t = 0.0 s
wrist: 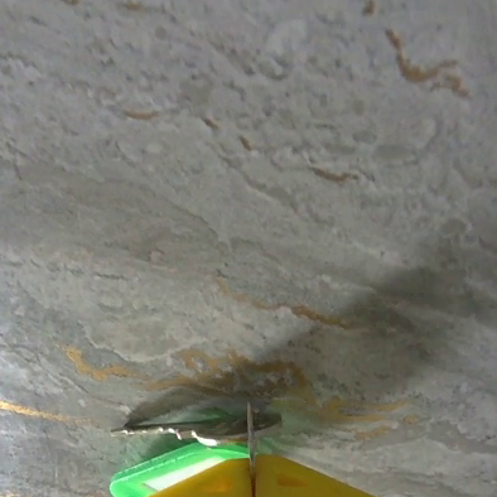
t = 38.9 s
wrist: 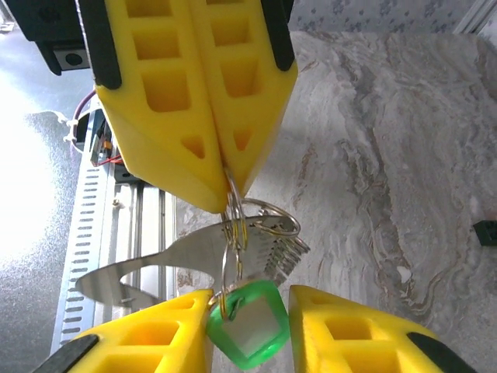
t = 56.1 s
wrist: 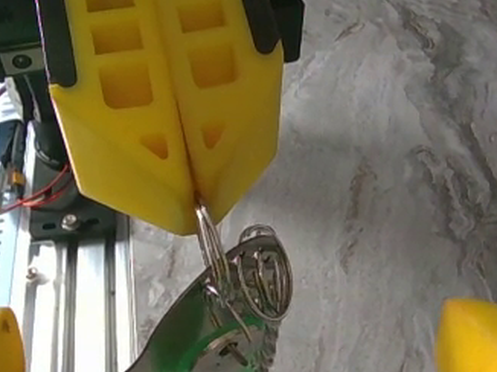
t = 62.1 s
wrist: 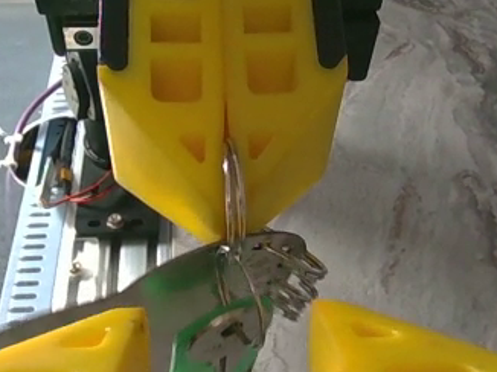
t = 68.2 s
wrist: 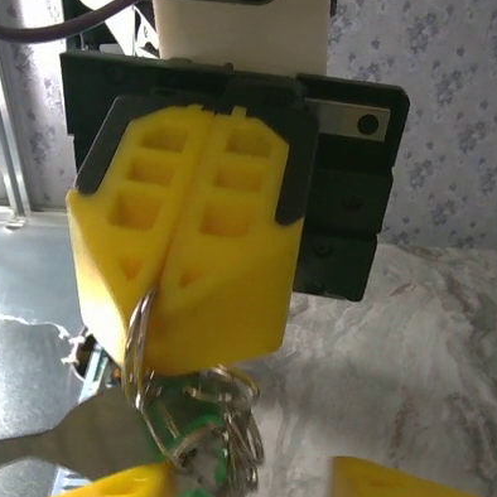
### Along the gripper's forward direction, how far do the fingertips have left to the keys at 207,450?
0.5 inches ahead.

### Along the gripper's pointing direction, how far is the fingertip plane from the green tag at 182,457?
About 0.4 inches.

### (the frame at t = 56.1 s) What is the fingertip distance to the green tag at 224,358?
The green tag at 224,358 is 1.4 inches away.

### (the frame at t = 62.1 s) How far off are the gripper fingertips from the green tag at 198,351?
approx 1.0 inches

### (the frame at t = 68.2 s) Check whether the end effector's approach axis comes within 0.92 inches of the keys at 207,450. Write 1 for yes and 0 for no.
1

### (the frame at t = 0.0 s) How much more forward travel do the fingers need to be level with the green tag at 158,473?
Roughly 0.7 inches.

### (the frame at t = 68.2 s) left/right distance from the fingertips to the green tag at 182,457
It's 0.6 inches left.

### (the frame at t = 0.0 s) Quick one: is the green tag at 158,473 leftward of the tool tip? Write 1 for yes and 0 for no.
1

